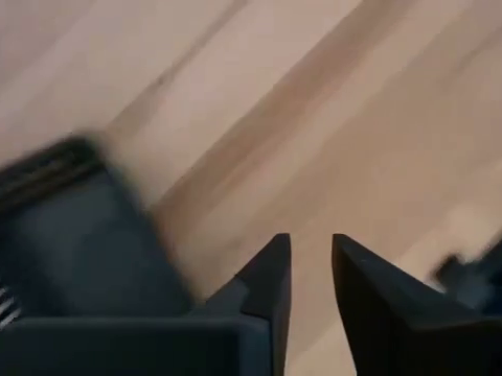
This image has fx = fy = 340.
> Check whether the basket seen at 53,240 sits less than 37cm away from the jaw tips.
yes
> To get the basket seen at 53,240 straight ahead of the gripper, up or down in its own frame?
down
